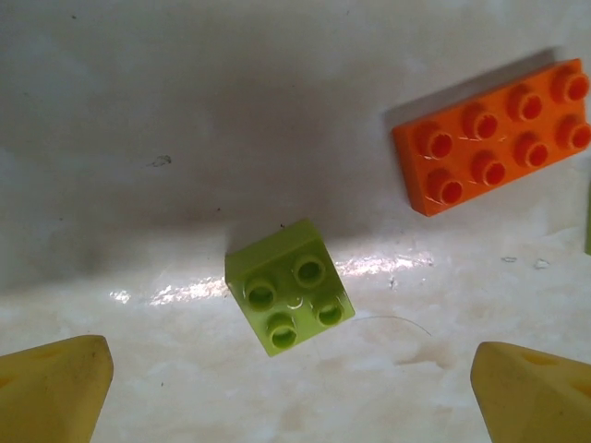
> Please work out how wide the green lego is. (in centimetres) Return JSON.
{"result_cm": 3.1}
